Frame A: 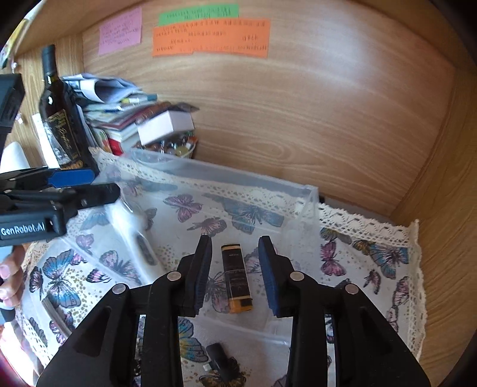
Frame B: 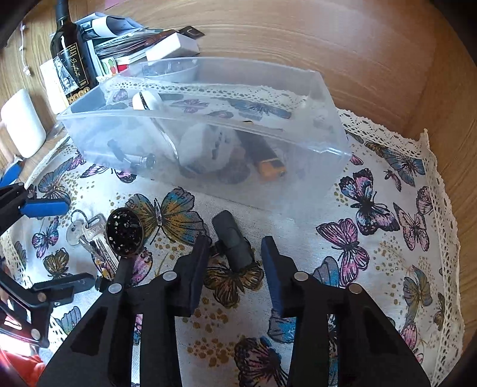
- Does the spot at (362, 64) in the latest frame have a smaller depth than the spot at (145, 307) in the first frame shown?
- nope
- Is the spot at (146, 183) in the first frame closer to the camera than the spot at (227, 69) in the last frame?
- nope
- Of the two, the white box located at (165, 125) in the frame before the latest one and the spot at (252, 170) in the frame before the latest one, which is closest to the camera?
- the white box located at (165, 125) in the frame before the latest one
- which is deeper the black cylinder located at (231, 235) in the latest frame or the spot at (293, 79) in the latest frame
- the spot at (293, 79) in the latest frame
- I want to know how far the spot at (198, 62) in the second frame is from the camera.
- about 19.4 centimeters
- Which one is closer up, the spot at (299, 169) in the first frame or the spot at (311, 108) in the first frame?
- the spot at (311, 108) in the first frame
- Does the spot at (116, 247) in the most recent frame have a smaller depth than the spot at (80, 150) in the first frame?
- yep
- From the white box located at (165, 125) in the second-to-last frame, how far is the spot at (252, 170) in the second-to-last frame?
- about 17.7 centimeters
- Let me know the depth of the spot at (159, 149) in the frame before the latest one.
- about 28.2 centimeters
